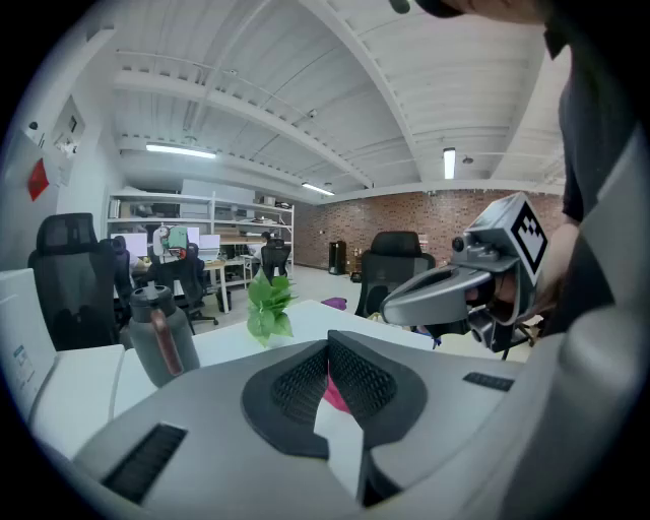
So is pixel x=407, y=139 further from the camera than 12 feet, would you say?
=> No.
From where the camera sits, does pixel x=389, y=180 lie nearer than pixel x=327, y=218?
=> Yes.
Which one is farther, camera-wise: the brick wall seen at x=406, y=215 or pixel x=286, y=144?
=> The brick wall seen at x=406, y=215.
In this picture, how far from the camera is pixel x=343, y=178?
=> 13 feet.
dist pixel x=343, y=178 to the brick wall seen at x=406, y=215?
=> 7 feet.
Pixel x=230, y=137: more than 15 feet from the lens or not?
=> No.
I want to know how far pixel x=393, y=270 is from the camera.
=> 3 feet.
